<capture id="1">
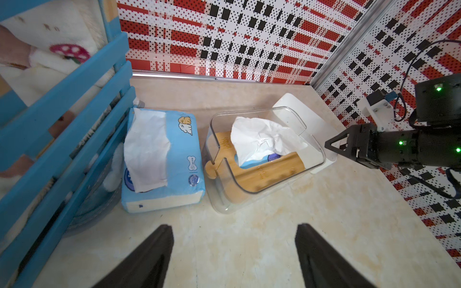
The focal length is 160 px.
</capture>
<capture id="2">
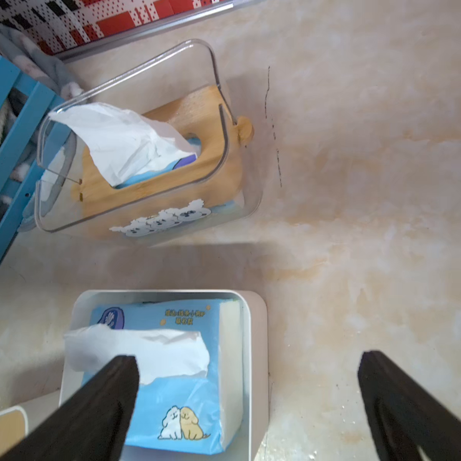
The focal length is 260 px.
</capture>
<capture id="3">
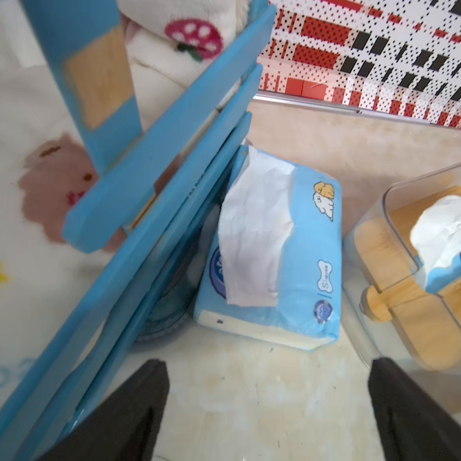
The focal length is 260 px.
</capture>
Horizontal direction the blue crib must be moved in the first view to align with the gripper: right.
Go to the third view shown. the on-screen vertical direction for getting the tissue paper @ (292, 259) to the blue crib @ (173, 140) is up
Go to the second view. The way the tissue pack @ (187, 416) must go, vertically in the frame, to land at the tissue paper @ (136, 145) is up.
